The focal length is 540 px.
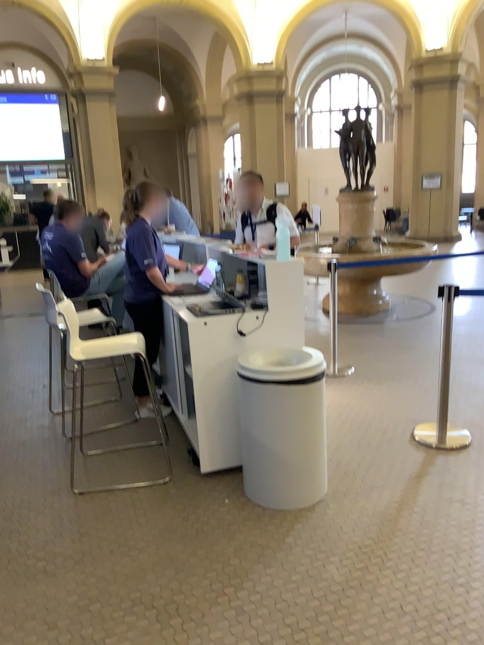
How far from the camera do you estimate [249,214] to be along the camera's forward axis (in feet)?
13.6

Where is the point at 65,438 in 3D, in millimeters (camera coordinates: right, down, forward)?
(-1183, 786, 3574)

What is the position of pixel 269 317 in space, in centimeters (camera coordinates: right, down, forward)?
(15, -2, 302)

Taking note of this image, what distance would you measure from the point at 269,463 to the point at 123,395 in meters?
1.93

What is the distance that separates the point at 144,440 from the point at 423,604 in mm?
2007

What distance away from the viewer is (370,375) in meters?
4.47

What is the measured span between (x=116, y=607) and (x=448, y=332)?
7.46 feet

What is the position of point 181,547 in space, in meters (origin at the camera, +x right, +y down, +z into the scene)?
(-0.28, 1.02, 2.41)

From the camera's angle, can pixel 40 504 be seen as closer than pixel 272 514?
No

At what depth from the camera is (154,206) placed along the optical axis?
3607 mm

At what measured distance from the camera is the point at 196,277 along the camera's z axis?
3.66 m

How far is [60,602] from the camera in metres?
2.10

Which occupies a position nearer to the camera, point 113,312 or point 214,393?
point 214,393

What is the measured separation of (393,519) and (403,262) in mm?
2826

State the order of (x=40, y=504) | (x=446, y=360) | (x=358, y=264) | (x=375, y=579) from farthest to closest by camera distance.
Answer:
(x=358, y=264) > (x=446, y=360) > (x=40, y=504) > (x=375, y=579)

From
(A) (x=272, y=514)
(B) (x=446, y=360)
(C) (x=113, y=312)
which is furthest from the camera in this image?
(C) (x=113, y=312)

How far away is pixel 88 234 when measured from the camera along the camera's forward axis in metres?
4.88

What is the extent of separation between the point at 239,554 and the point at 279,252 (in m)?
1.58

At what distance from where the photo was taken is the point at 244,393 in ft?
8.64

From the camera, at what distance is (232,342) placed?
295 cm

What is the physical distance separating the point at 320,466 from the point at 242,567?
0.65 m

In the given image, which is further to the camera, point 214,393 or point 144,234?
point 144,234

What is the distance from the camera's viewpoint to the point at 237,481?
9.63 feet
